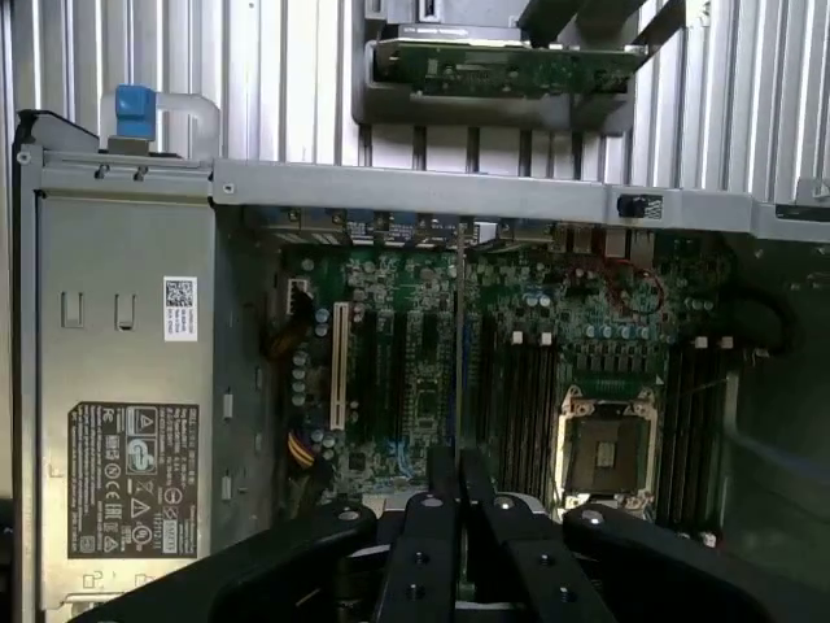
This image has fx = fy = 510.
The distance from the camera to the white sticker at <179, 288> is eight inches.
The physical length of the white sticker at <179, 288> comes to roughly one inch.
